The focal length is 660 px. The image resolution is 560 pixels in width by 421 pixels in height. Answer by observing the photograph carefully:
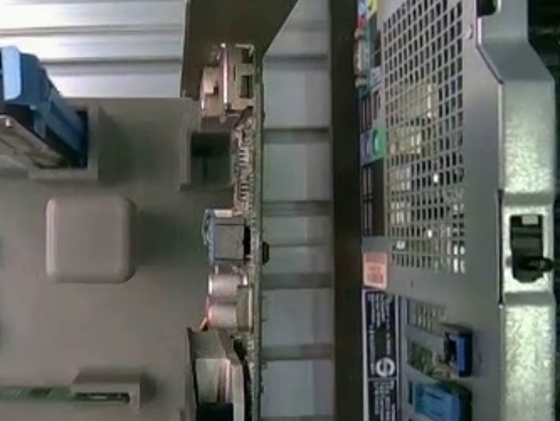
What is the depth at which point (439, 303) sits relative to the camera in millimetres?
255

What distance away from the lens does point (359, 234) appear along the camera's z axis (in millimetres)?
358

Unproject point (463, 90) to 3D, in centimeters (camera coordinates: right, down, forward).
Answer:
(6.1, -4.0, 23.6)

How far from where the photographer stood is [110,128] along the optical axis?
1.136 ft

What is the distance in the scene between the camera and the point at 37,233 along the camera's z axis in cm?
34.4

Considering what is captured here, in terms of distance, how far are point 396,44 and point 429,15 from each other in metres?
0.04

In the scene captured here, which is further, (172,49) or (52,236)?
(172,49)

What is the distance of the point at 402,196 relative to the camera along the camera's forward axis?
0.976 ft

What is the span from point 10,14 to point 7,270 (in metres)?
0.14

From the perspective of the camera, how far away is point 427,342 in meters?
0.30

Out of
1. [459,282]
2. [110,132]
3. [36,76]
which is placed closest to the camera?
[36,76]

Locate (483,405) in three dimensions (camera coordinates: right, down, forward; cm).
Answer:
(6.5, 6.2, 21.8)

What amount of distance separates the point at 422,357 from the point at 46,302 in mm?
196

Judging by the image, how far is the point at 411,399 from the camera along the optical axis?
348 mm

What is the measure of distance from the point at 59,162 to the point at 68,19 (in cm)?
9.9

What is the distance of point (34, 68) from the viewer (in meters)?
0.20

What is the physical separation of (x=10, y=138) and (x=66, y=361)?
157mm

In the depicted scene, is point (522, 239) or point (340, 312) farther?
point (340, 312)

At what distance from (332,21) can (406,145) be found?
0.330 feet

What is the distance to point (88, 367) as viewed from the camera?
34.6 centimetres

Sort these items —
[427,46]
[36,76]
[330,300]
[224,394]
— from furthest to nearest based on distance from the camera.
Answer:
[330,300], [427,46], [36,76], [224,394]

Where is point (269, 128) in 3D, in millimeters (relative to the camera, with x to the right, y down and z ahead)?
(-6, -45, 372)
